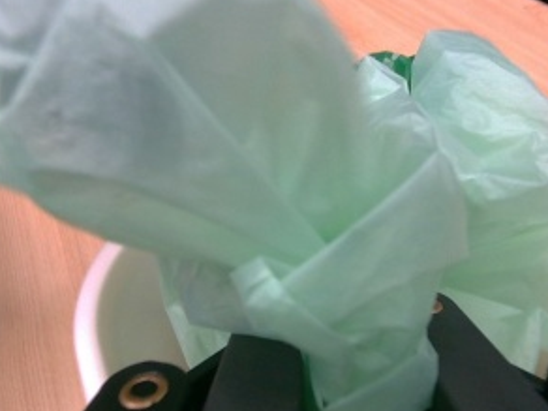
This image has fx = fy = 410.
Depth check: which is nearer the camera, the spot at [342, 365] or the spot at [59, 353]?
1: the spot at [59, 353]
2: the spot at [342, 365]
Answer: 2
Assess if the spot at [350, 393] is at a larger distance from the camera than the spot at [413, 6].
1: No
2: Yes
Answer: 1
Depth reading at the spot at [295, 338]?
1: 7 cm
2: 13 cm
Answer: 1
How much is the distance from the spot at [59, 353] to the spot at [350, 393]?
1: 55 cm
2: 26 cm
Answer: 2
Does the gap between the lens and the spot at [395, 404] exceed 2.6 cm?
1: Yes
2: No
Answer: 1
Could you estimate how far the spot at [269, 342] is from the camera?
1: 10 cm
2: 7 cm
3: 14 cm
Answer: 2
